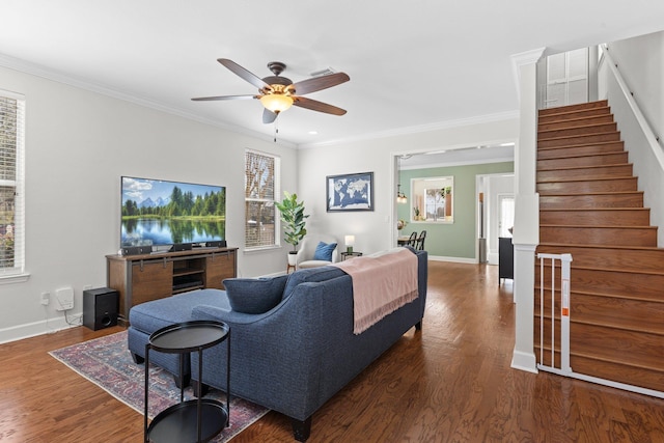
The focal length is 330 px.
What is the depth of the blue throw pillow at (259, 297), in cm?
193.7
